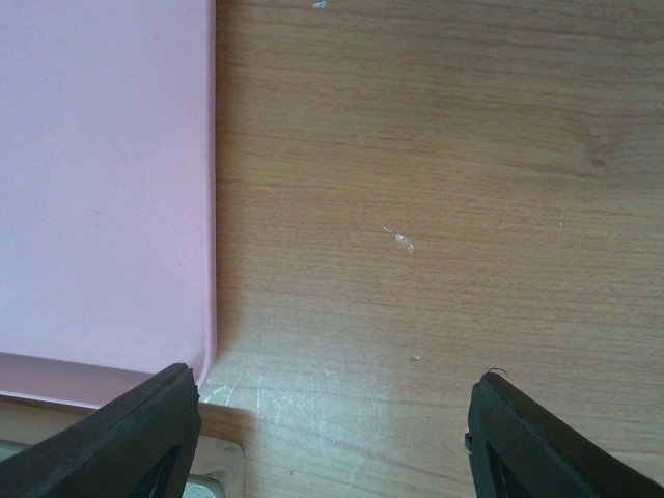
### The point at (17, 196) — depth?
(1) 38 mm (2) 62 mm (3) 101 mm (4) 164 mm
(4)

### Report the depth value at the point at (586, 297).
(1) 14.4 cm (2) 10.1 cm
(1)

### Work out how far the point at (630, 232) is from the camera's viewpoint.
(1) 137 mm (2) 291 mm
(1)

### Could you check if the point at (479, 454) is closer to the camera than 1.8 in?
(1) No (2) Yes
(1)

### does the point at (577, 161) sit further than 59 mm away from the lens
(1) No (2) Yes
(2)

